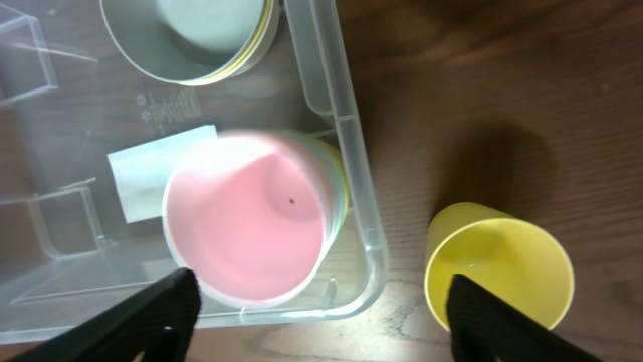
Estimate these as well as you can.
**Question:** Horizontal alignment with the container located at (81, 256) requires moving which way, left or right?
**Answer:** Left.

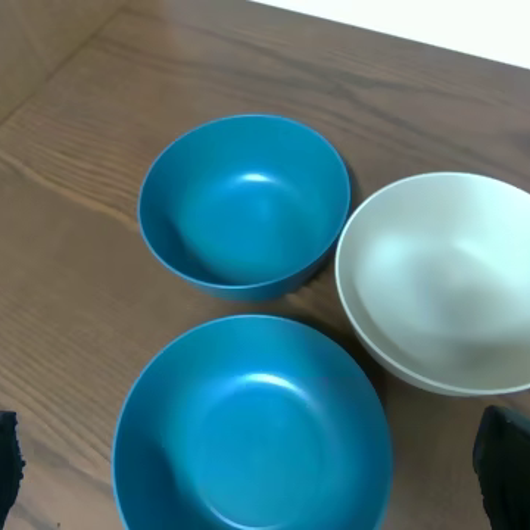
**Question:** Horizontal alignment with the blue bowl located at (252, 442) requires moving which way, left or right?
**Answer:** Right.

